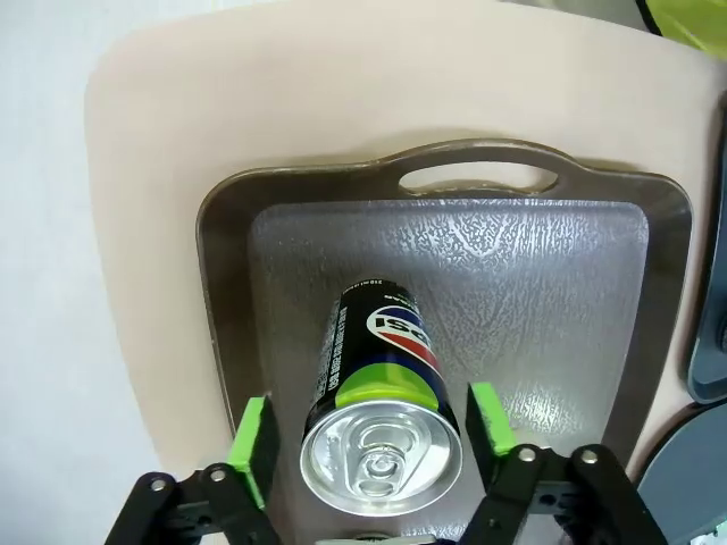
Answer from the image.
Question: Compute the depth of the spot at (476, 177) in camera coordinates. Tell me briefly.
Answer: Close to 20.8cm.

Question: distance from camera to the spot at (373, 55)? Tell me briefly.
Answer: Roughly 19.1cm from the viewpoint.

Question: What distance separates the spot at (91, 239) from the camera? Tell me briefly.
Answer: Approximately 21.8cm.

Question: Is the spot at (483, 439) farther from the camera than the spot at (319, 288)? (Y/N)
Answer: N

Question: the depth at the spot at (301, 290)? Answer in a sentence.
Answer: I'd estimate 22.7cm.

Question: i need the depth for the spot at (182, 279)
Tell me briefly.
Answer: Approximately 22.6cm.

